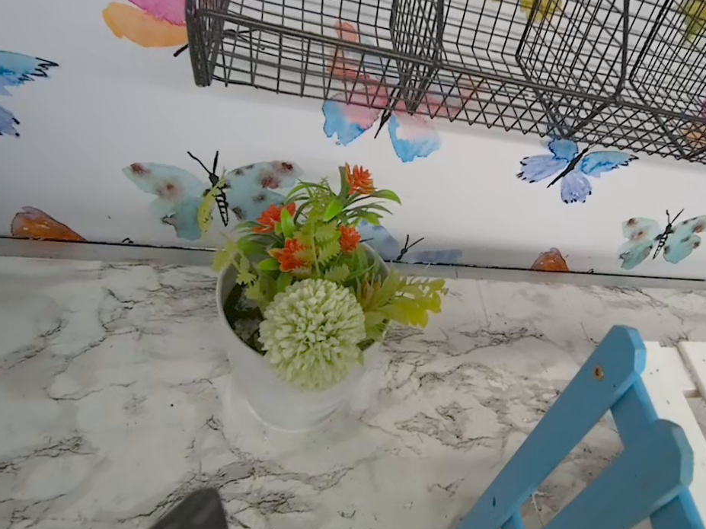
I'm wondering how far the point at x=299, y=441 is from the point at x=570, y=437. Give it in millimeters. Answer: 276
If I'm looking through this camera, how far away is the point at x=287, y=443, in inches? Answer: 17.9
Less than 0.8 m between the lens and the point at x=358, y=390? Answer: Yes.
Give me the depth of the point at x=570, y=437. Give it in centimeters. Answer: 22.6
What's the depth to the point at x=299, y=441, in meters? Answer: 0.458
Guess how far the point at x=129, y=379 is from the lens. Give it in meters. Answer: 0.477
